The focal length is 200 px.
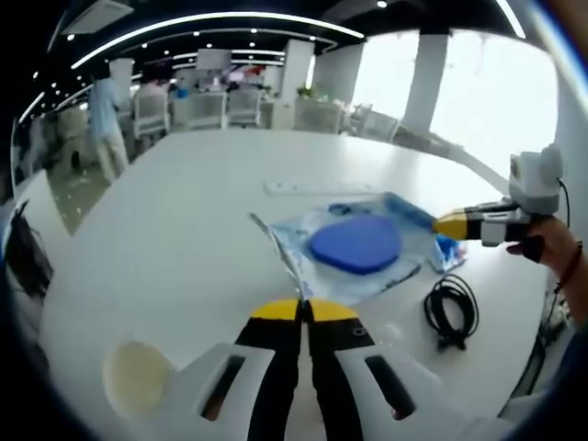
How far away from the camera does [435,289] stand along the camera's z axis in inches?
9.00

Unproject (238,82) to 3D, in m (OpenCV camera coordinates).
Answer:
(-1.788, -3.781, 4.373)

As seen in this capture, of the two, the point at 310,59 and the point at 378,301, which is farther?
the point at 310,59

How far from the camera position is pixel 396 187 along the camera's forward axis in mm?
519

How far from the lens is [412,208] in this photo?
21.9 centimetres

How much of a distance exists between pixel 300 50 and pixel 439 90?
3.927 metres

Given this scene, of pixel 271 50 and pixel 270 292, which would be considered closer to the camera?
pixel 270 292

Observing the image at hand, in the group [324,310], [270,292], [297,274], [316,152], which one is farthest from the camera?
[316,152]

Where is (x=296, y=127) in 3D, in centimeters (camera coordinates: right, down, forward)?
(-5.2, -87.5, 179.2)

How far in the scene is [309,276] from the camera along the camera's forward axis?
143 mm

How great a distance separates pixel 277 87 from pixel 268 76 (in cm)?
43.7

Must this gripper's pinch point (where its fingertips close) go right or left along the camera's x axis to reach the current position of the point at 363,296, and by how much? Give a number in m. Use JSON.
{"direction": "right", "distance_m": 0.051}

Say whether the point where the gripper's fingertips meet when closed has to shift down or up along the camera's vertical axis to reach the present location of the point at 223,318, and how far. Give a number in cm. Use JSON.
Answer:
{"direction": "down", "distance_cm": 6.0}

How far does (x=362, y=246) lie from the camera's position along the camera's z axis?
0.175 meters

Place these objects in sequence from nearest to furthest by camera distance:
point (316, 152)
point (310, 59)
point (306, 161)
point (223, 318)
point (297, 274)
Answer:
point (297, 274), point (223, 318), point (306, 161), point (316, 152), point (310, 59)

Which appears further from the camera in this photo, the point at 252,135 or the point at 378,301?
the point at 252,135

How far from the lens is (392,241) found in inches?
7.44

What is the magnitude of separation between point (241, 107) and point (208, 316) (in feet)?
9.365

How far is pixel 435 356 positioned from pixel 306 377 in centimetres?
16.1

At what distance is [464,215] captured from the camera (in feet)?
0.547

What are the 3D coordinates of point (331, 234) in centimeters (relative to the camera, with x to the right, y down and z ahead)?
(2.8, 1.8, 18.4)

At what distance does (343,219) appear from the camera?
21.4 cm

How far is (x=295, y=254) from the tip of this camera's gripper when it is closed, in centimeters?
3.9

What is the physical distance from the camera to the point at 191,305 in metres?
0.179

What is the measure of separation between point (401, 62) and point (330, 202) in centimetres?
358.1

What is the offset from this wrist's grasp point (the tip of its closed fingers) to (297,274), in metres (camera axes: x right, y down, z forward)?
(-0.001, -0.009, 0.010)

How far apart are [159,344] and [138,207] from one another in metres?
0.287
